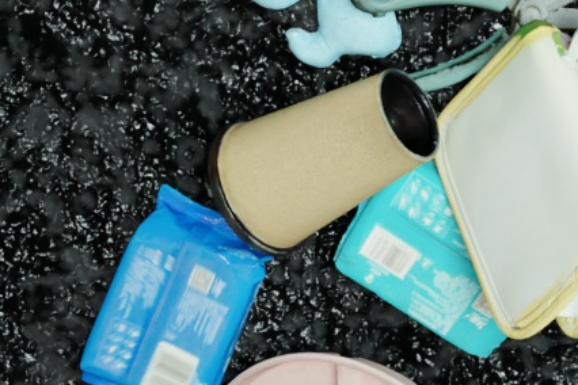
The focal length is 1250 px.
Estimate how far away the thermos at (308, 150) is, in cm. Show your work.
Edges: (221, 213), (417, 84)
Real size parallel to the image plane ≈ 14.7 cm
Apparent size = √((417 − 221)² + (213 − 84)²) = 235 px
Depth = focal length × real size ÷ apparent size = 1250 × 14.7 ÷ 235 = 78.2 cm
